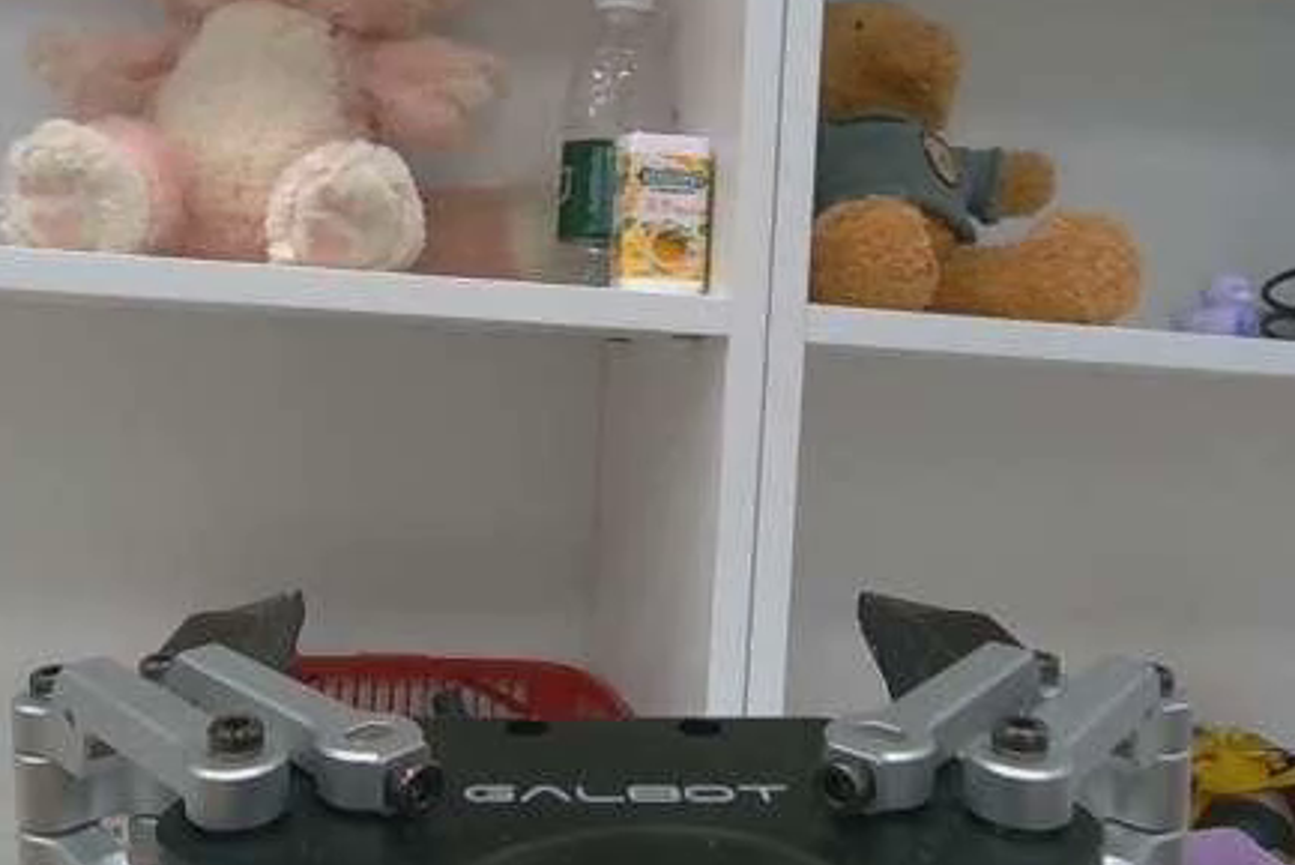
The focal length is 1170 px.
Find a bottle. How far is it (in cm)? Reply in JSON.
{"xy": [617, 97], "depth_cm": 63.6}
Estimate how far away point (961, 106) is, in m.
0.828
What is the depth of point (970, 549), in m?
0.829
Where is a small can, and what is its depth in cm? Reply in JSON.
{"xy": [665, 172], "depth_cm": 57.3}
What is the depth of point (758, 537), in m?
0.549
